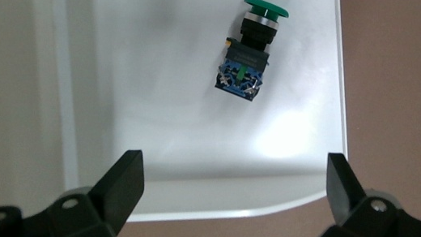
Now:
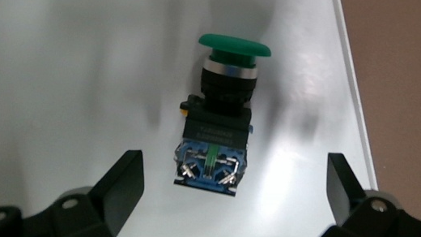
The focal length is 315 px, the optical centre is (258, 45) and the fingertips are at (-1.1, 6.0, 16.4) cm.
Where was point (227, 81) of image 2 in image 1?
[259, 26]
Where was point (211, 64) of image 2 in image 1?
[250, 15]
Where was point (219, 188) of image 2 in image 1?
[243, 94]
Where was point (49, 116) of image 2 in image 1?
[136, 36]
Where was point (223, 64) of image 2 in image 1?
[258, 15]
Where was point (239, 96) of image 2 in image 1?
[264, 37]
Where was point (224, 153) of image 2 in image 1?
[249, 73]
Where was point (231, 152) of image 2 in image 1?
[254, 73]
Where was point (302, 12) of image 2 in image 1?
out of view
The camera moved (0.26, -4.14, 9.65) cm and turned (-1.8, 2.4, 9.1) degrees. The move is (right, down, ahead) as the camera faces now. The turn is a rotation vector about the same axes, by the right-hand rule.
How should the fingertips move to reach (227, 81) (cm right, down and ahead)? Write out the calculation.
Same point in image 1: (259, 26)
Lens distortion: small
Corrected for the turn = (259, 26) rotated by (1.8, -2.4, -9.1) degrees = (242, 17)
Parallax in y = 17 - 81 = -64 px
Pixels from centre = 17 - 45 = -28 px
Depth = (focal length · move down - pixels from centre · move ahead) / parallax = (315 · (-4.14) - (-28) · 9.65) / (-64) = (-1304.1 - (-270.2)) / (-64) = -1033.9 / (-64) = 16.2 cm
Right of the camera = (x - centre x) · depth / focal length = (227 - 258) · 16.2 / 315 = -1.6 cm
Down from the camera = (y - centre y) · depth / focal length = (81 - 45) · 16.2 / 315 = 1.9 cm
Offset = (right, down, depth) - fingertips = (-1.6, 1.9, 16.2) - (-1.1, 6.0, 16.4) = (-0.5, -4.1, -0.2) cm
Between the fingers? no
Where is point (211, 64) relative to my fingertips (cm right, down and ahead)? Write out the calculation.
Same point in image 1: (250, 15)
Lens distortion: small
Corrected for the turn = (250, 15) rotated by (1.8, -2.4, -9.1) degrees = (231, 8)
Parallax in y = 8 - 64 = -56 px
Pixels from centre = 8 - 45 = -37 px
Depth = (focal length · move down - pixels from centre · move ahead) / parallax = (315 · (-4.14) - (-37) · 9.65) / (-56) = (-1304.1 - (-357.05)) / (-56) = -947.05 / (-56) = 16.9 cm
Right of the camera = (x - centre x) · depth / focal length = (211 - 258) · 16.9 / 315 = -2.5 cm
Down from the camera = (y - centre y) · depth / focal length = (64 - 45) · 16.9 / 315 = 1.0 cm
Offset = (right, down, depth) - fingertips = (-2.5, 1.0, 16.9) - (-1.1, 6.0, 16.4) = (-1.4, -5.0, 0.5) cm
Between the fingers? no
